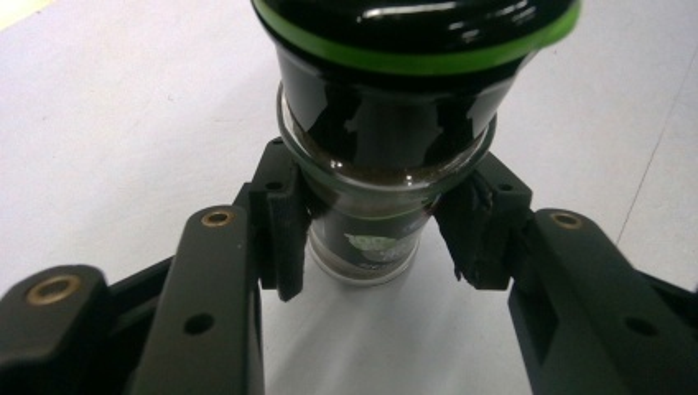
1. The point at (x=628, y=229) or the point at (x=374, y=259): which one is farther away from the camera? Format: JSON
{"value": "point at (x=628, y=229)"}
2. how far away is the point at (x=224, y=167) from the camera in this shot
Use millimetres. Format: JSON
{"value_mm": 150}
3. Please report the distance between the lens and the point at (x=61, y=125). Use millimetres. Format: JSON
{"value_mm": 157}
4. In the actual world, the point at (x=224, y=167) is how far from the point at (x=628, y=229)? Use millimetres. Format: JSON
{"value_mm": 166}
